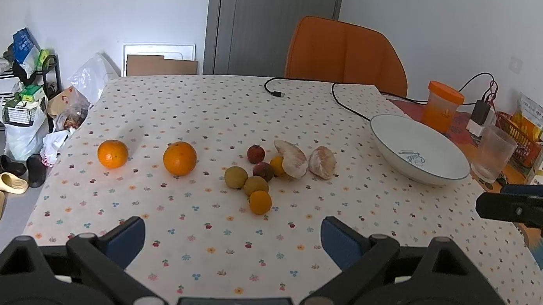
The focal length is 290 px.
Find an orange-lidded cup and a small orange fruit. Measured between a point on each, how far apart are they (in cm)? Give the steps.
Orange-lidded cup: at (444, 99), depth ≈ 55.0 cm
Small orange fruit: at (179, 155), depth ≈ 34.1 cm
Difference across the image ≈ 57.1 cm
Depth difference = 55.0 − 34.1 = 20.9 cm
Distance = √(difference across the image² + depth difference²) = √(57.1² + 20.9²) = 60.8 cm
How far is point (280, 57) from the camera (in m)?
1.879
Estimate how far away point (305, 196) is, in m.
0.347
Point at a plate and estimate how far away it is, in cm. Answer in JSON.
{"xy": [413, 148], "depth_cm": 48.2}
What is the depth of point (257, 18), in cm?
171.5
